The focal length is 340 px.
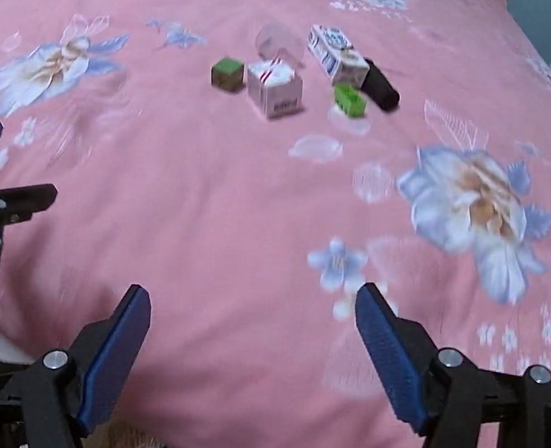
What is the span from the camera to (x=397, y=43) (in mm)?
557

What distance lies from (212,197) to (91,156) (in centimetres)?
13.4

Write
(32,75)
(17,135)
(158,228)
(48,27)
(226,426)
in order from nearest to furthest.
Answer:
(226,426) < (158,228) < (17,135) < (32,75) < (48,27)

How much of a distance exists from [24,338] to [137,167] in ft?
0.667

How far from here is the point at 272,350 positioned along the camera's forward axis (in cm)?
23.1

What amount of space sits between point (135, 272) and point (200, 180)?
106 millimetres

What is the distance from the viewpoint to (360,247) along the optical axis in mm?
283

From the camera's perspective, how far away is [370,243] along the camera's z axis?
28.5cm

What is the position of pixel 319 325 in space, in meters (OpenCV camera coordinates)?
(0.032, 0.074, 0.243)

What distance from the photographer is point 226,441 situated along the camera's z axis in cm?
22.3

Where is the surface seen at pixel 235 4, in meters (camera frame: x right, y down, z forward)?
(-0.072, -0.426, 0.568)

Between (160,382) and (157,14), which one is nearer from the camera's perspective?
(160,382)

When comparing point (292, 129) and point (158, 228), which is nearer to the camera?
point (158, 228)

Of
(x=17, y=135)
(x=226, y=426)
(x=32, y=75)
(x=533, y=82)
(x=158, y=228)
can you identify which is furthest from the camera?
(x=533, y=82)

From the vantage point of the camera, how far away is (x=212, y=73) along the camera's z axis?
1.279ft

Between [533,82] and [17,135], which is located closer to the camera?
[17,135]

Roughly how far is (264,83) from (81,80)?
0.813 ft

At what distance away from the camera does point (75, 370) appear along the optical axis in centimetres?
7.1

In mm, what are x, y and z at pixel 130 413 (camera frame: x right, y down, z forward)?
(-121, 166, 245)

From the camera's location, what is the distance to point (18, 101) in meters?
0.336

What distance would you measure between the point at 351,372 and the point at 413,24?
2.500ft

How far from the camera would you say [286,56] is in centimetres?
43.8

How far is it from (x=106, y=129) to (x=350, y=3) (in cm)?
65.2
